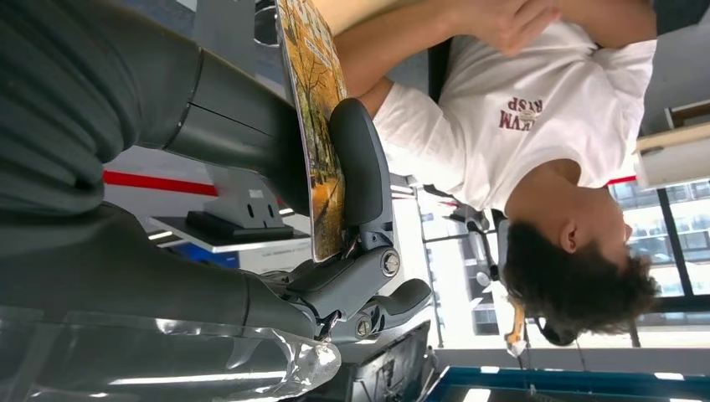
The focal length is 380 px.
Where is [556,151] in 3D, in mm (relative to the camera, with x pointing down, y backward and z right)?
(-103, -803, 433)

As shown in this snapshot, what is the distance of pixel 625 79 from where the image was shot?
0.795 meters

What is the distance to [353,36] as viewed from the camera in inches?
23.97

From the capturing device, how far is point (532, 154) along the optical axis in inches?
31.70

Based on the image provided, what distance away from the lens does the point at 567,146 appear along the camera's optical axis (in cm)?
79.9

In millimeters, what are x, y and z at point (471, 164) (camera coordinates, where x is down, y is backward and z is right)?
(-76, -823, 256)

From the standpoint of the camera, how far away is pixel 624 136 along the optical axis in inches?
32.69

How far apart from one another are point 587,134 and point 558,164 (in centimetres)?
8.7

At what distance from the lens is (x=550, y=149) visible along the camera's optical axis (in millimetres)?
802

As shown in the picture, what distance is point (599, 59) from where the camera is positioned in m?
0.801

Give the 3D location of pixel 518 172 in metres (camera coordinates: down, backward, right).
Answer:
(-0.057, -0.818, 0.358)

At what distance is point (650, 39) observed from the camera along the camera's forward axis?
2.500ft

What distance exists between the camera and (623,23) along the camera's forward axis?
2.429ft
